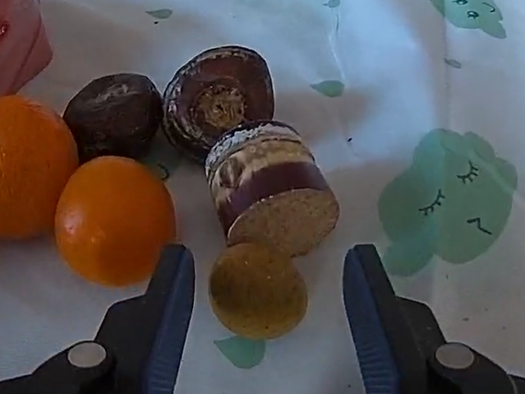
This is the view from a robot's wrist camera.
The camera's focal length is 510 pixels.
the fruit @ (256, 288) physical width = 2.6 centimeters
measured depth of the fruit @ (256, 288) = 12.5 centimeters
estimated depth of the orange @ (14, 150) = 13.6 centimeters
